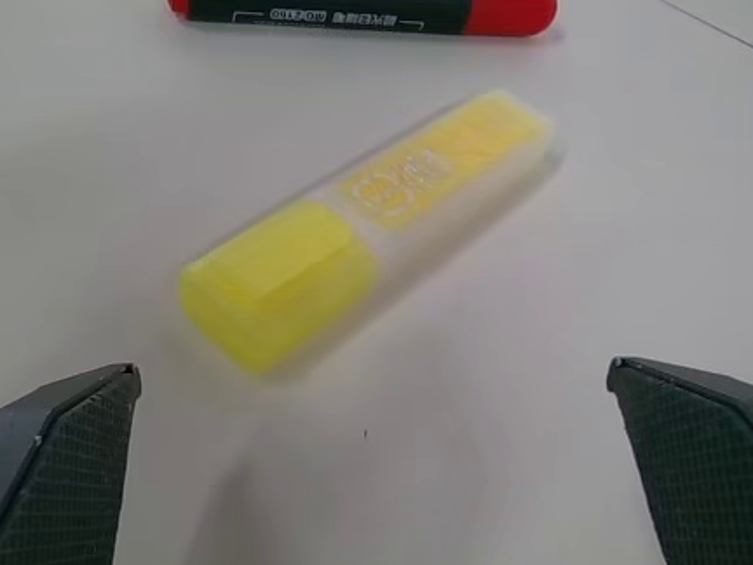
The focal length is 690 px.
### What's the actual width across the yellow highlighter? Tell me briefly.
28 mm, roughly.

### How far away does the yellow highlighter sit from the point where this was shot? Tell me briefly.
Maybe 142 mm.

